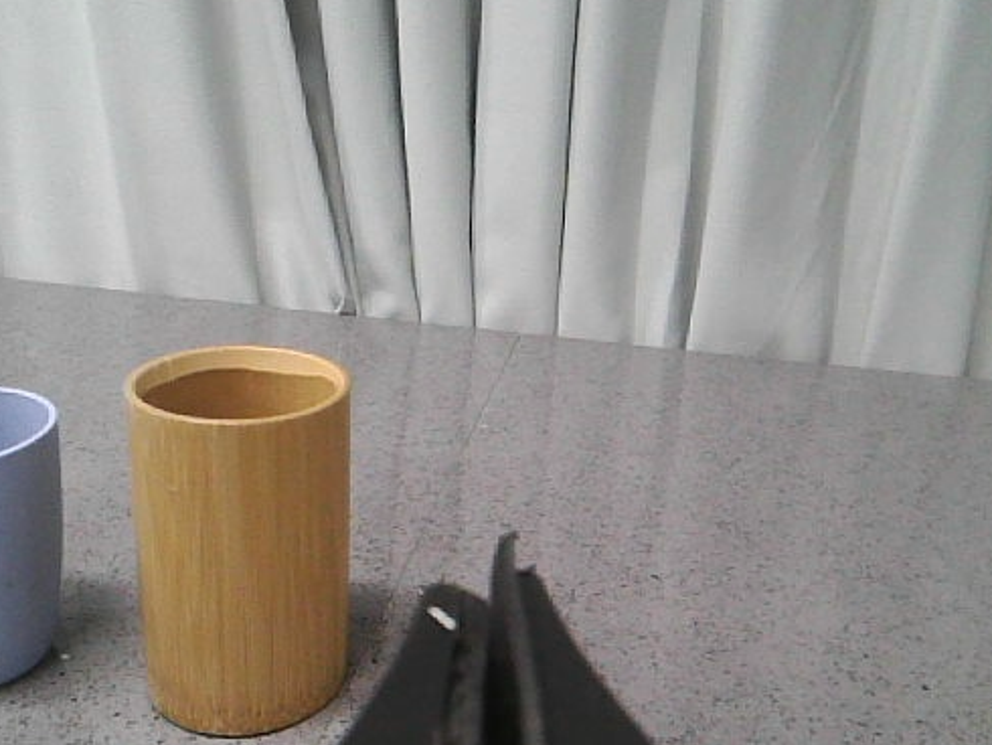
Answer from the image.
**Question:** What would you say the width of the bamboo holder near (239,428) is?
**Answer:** 7.7cm.

